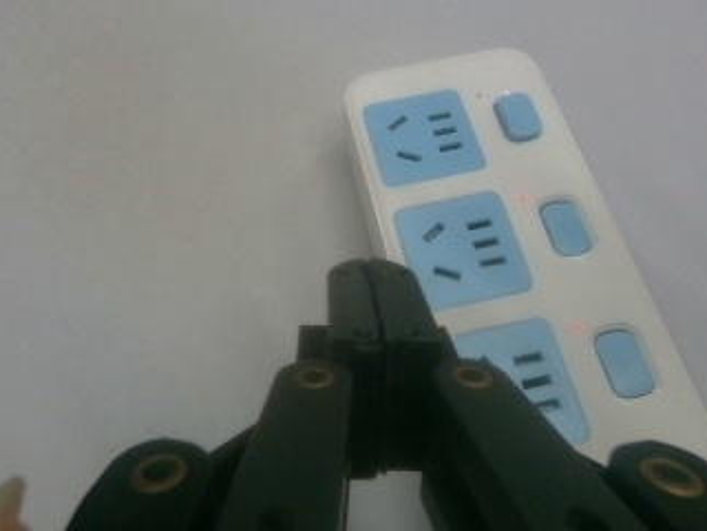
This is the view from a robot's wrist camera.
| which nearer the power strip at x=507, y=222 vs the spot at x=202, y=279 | The power strip at x=507, y=222. |
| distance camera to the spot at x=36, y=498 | 14.6 centimeters. |
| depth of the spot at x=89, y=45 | 21.2 centimeters. |
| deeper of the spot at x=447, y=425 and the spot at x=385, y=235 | The spot at x=385, y=235. |
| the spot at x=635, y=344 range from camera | 13.7 centimeters. |
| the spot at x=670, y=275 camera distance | 17.7 centimeters. |
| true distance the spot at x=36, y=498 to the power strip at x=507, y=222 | 17.2 centimeters. |
